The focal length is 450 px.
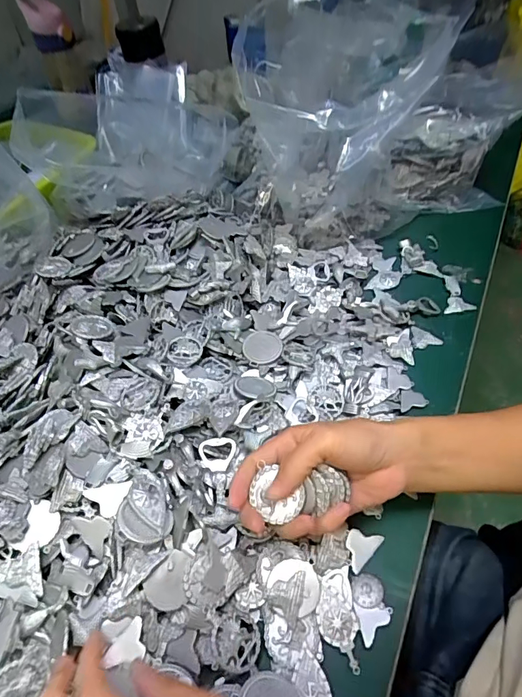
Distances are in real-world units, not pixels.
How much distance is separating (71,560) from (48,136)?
59.9cm

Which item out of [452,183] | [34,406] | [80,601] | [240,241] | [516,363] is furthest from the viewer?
[516,363]

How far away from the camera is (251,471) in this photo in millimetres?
313

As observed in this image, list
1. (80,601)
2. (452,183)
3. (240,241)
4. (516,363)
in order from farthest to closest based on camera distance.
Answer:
(516,363)
(452,183)
(240,241)
(80,601)

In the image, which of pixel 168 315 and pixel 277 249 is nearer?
pixel 168 315

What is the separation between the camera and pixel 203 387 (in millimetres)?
409

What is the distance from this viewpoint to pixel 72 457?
1.158 ft

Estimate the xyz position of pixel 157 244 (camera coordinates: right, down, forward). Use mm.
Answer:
(-116, -116, 503)

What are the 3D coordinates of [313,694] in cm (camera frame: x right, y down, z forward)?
(3.4, 22.4, 29.1)

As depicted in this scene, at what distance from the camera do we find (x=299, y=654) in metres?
0.304

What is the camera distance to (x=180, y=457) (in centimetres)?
37.1

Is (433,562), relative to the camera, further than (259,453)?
Yes

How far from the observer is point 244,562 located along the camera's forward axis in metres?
0.329

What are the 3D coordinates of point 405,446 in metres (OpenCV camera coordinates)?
(0.100, 0.068, 0.310)

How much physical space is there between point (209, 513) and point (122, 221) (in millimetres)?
382

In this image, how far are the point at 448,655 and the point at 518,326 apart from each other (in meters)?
1.260

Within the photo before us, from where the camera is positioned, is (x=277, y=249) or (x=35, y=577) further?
(x=277, y=249)

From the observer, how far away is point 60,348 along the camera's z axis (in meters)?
0.431

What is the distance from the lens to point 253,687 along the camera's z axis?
28.7 centimetres

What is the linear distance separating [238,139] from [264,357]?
391 millimetres

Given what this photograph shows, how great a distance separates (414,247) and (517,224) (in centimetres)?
132.1

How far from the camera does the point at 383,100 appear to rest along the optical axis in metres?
0.457

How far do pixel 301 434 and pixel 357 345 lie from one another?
0.594 ft
